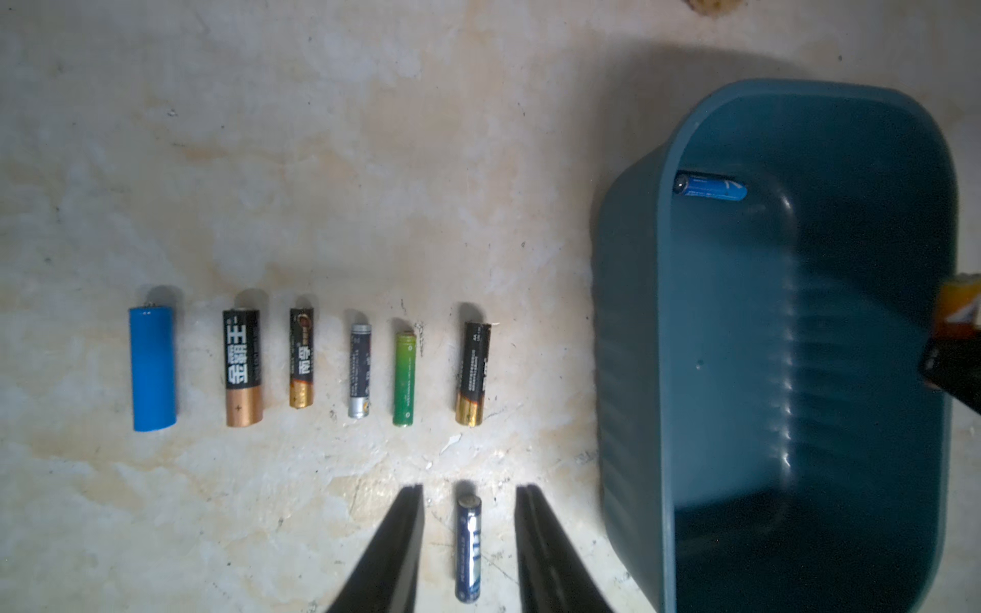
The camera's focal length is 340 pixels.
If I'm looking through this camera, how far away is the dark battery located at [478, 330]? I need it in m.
Close to 0.168 metres.

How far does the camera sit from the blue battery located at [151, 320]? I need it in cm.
Somewhere near 14.1 centimetres.

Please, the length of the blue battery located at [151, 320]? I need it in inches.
About 1.9 inches, I think.

